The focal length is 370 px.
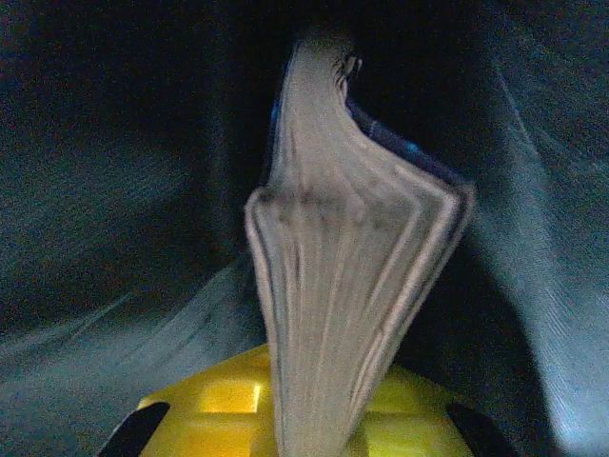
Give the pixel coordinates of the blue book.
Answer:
[357, 276]

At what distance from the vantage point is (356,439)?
5.8 cm

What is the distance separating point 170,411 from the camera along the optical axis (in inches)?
2.42

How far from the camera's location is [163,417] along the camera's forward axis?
0.197ft

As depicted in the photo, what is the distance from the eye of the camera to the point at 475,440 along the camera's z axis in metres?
0.054

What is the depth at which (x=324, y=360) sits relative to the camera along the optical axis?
0.064 m

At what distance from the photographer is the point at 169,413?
6.1 cm

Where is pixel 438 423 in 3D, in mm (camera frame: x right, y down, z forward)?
(22, 31, 58)

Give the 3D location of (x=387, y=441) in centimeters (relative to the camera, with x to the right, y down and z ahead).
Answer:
(1.4, 3.4, 5.9)

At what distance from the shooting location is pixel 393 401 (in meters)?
0.066

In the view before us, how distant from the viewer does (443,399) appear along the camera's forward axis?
66 millimetres
